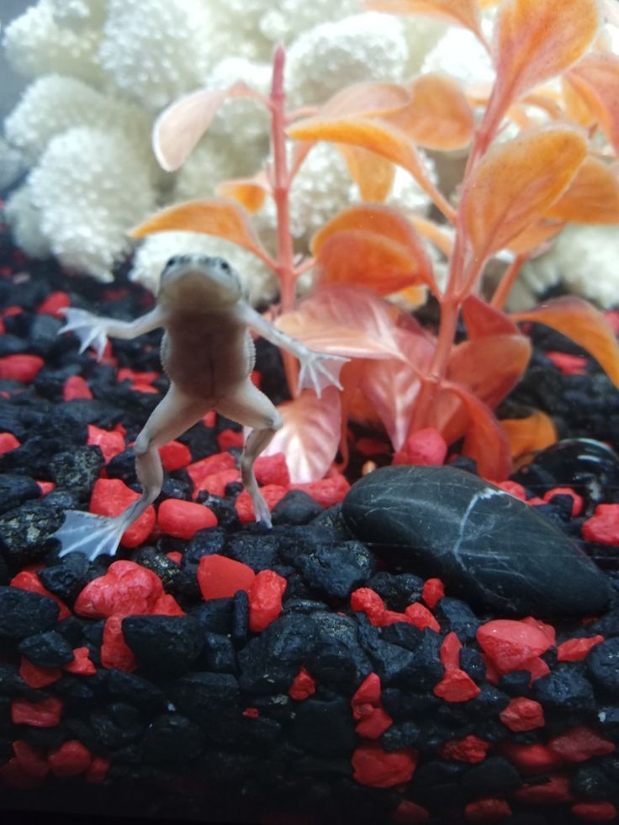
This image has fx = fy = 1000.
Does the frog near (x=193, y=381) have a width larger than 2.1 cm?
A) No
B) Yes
B
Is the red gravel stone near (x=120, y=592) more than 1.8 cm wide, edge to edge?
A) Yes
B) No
B
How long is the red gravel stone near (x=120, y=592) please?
1.3 cm
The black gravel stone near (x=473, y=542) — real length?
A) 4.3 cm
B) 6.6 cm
A
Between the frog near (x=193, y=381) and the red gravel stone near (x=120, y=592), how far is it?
3.3 cm
